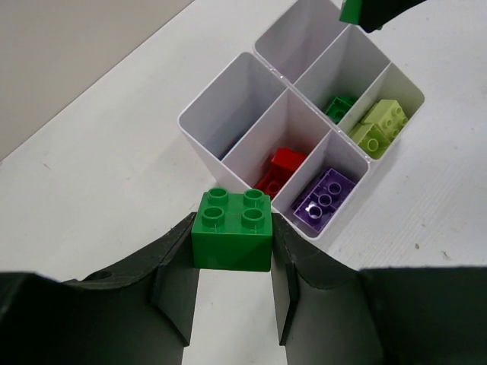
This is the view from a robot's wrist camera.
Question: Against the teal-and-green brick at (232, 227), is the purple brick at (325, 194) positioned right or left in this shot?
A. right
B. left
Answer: A. right

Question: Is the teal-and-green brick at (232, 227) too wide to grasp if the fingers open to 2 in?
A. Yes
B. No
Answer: B. No

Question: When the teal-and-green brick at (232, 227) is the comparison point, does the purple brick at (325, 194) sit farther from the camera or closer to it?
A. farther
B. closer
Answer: A. farther

